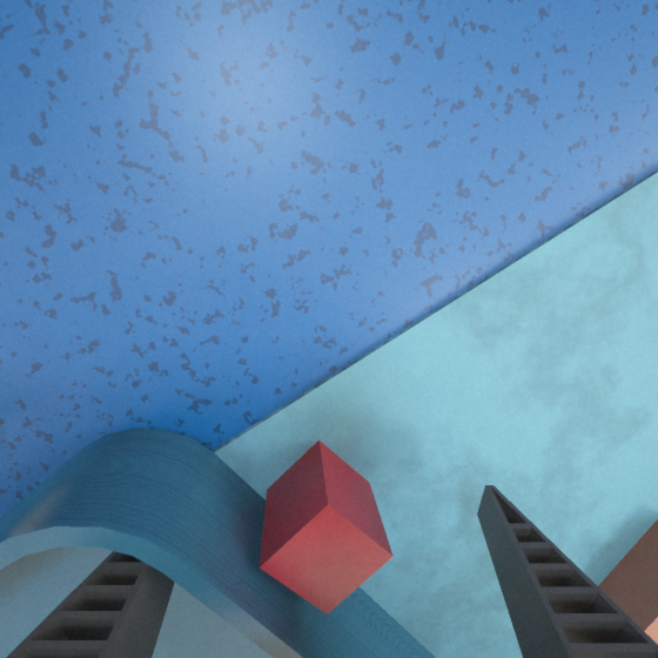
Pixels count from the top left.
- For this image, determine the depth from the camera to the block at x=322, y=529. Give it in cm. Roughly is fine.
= 11
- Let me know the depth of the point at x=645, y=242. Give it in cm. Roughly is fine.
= 14
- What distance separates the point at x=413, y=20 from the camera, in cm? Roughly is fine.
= 12
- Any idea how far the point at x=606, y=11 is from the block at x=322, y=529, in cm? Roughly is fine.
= 19
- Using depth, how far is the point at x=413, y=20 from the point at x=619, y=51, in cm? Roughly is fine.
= 7
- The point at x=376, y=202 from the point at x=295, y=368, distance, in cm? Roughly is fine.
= 7
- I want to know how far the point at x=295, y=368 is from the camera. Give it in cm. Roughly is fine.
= 14
